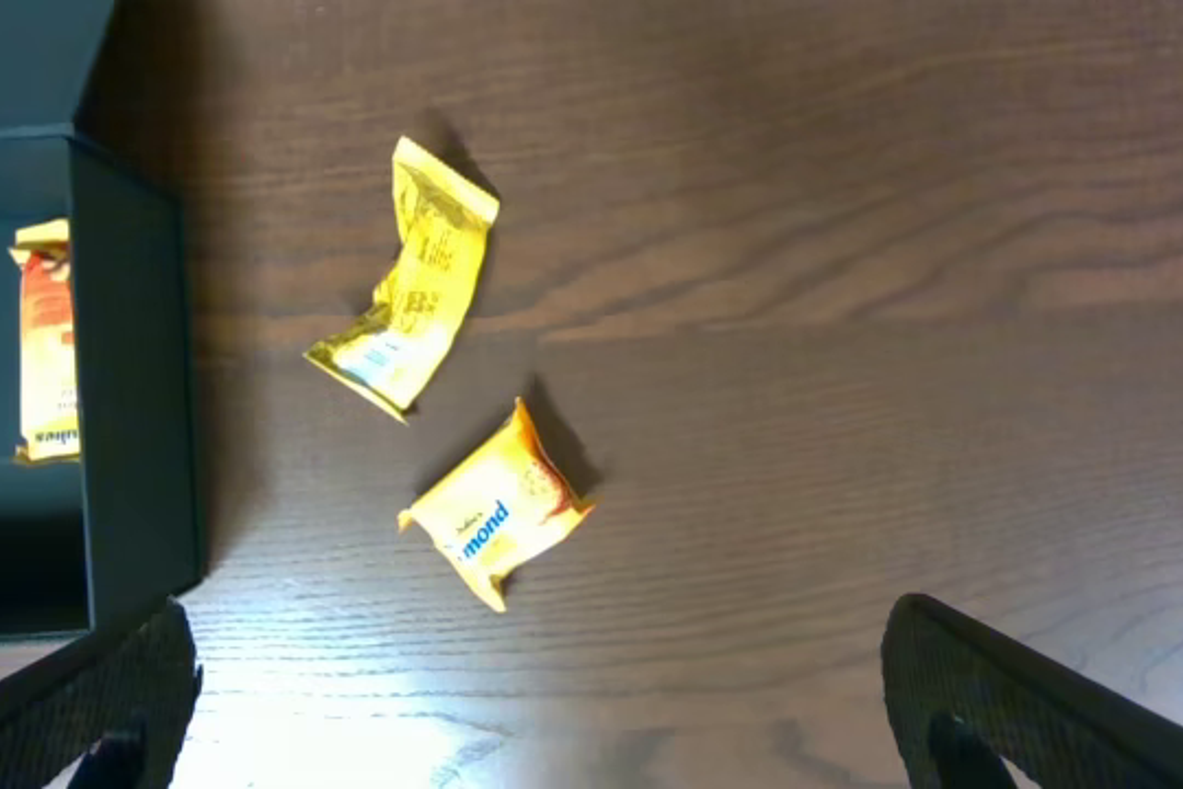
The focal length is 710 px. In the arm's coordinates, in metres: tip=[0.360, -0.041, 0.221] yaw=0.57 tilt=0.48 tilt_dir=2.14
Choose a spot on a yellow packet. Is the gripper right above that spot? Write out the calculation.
Yellow packet: pixel (386, 351)
Where the gripper would land: (529, 501)
Gap right in the picture ≈ -0.059 m
Gap up in the picture ≈ 0.062 m
Picture right, in the arm's axes = (cos(yaw), sin(yaw)) = (cos(0.57), sin(0.57)) = (0.842, 0.540)
Picture up, in the arm's axes = (-sin(yaw), cos(yaw)) = (-0.540, 0.842)
Move = gap right × picture right + gap up × picture up = -0.059 × (0.842, 0.540) + 0.062 × (-0.540, 0.842) = (-0.083, 0.020) m
Goal = tip + move = (0.360, -0.041) + (-0.083, 0.020) = (0.277, -0.021) m
Length of the move = √((-0.083)² + 0.020²) = 0.085 m
Lined up (within 0.02 m)? 0.085 ≥ 0.02, so no
